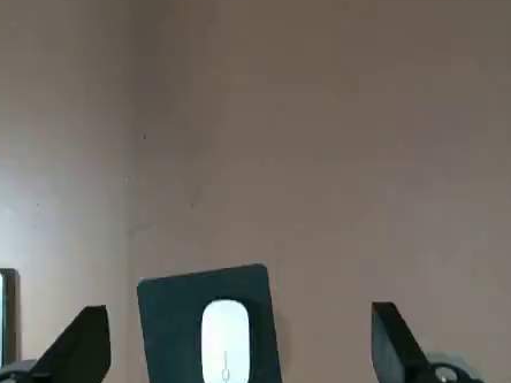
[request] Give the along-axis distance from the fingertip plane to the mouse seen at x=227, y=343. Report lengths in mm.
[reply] 338 mm
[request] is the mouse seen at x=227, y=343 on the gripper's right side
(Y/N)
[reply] N
